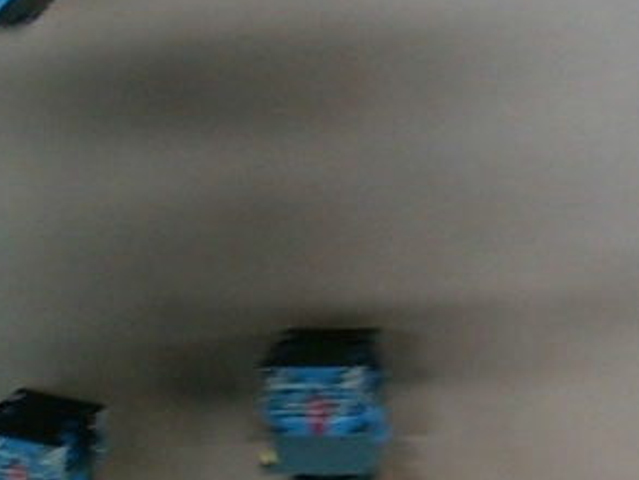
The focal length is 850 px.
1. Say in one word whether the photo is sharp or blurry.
Blurry
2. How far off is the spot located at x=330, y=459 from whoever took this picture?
274 millimeters
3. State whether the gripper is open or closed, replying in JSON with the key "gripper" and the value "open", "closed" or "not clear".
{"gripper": "not clear"}
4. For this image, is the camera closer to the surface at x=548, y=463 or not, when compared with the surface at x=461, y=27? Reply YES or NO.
NO
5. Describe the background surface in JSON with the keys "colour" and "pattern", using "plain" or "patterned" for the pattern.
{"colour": "grey", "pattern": "plain"}
